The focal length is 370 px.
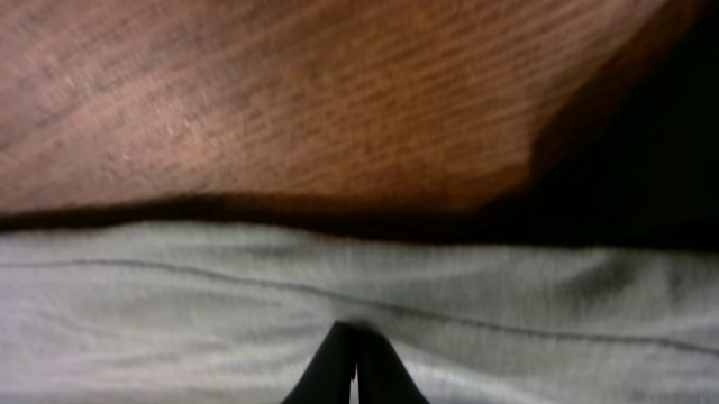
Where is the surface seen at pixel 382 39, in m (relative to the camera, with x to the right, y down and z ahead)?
(0.005, -0.029, 0.065)

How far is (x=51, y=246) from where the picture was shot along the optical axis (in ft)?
0.305

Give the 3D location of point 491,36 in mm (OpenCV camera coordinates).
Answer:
(24, -29, 63)

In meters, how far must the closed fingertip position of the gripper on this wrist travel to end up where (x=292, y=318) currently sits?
0.017

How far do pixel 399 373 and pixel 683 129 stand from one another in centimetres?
6.9

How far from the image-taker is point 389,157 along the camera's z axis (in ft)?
0.248

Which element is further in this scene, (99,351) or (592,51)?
(99,351)

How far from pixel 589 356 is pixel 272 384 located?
91 mm

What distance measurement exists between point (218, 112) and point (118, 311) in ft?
0.226

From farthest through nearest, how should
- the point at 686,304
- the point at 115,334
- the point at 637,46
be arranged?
the point at 115,334 > the point at 686,304 > the point at 637,46

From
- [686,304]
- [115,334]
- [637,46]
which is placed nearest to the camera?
[637,46]

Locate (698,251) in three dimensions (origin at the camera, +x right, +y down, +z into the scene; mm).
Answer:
(76, 11, 81)

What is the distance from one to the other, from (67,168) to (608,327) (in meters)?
0.134

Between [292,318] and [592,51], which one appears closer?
[592,51]

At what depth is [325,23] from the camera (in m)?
0.064

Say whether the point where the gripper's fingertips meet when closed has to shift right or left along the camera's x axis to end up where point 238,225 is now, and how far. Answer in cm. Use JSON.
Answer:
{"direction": "left", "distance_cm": 2.8}

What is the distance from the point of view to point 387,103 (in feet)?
0.230

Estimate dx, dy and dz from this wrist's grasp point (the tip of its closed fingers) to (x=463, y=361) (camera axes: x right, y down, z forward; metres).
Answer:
(0.030, 0.009, 0.004)

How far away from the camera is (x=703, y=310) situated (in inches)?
3.30

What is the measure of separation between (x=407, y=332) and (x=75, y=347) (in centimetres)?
10.2

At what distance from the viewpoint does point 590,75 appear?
0.065 m

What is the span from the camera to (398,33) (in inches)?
2.52

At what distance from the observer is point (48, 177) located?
0.084 m

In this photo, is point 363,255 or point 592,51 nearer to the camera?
point 592,51

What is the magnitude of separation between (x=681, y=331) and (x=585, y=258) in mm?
34

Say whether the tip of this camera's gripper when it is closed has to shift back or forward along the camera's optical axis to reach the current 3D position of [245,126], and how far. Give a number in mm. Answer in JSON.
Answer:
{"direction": "back", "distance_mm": 20}

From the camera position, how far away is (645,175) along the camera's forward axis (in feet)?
0.240
